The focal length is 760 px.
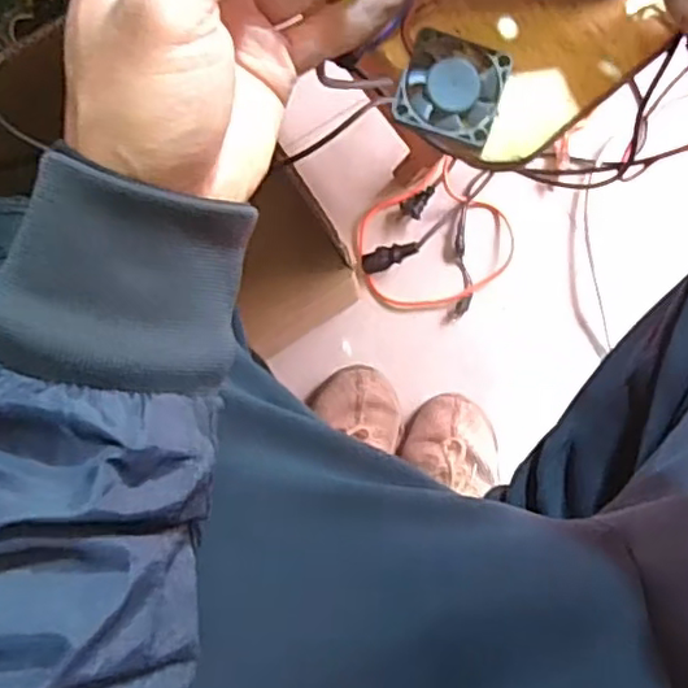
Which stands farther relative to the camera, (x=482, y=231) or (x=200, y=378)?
(x=482, y=231)

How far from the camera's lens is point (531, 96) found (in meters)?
0.29

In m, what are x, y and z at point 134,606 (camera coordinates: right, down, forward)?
(-0.068, 0.086, 0.274)

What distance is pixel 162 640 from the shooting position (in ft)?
0.95

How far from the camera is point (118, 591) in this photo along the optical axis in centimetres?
27.0

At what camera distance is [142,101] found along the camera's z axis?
235mm

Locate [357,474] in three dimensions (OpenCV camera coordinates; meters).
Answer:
(0.007, 0.060, 0.366)

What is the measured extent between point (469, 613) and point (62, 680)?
0.17m

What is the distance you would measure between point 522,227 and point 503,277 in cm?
6.1

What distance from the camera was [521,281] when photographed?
83.2 cm

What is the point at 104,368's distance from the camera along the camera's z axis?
260 millimetres

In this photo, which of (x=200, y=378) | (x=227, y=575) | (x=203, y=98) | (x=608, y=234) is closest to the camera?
(x=203, y=98)

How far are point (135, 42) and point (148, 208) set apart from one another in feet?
0.17

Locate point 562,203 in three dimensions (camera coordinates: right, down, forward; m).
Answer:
(0.248, -0.159, 0.826)

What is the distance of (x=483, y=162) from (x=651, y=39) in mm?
87

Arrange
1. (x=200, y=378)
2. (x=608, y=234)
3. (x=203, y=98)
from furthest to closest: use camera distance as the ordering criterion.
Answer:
(x=608, y=234) > (x=200, y=378) > (x=203, y=98)

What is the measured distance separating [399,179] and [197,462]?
59.4cm

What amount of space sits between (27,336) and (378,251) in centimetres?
58.4

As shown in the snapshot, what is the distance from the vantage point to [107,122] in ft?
0.79

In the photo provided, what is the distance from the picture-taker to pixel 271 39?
0.29 m

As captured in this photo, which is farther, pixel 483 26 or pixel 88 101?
pixel 483 26

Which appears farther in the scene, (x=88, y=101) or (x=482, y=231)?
(x=482, y=231)

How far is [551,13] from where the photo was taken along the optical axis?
0.30m
